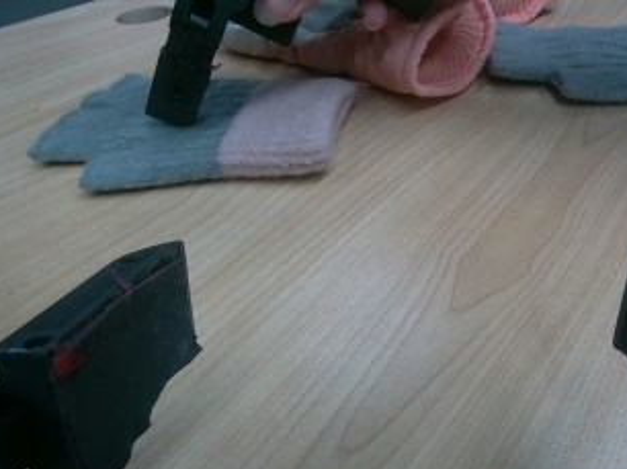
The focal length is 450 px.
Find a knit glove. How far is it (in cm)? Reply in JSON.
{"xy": [261, 136], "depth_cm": 21.2}
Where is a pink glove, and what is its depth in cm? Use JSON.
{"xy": [351, 48], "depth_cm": 25.1}
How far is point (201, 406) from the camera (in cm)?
13.0
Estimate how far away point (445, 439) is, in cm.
12.1
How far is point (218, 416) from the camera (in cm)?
12.8
